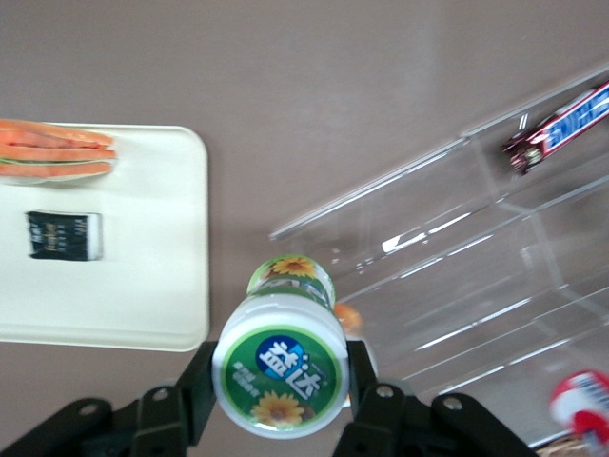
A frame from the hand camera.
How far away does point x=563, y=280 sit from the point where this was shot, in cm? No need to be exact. 42
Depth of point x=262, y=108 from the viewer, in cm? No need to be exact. 41
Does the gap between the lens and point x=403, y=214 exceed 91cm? no
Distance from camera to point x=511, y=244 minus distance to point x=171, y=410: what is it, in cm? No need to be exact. 32
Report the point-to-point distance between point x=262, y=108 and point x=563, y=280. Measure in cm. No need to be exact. 40
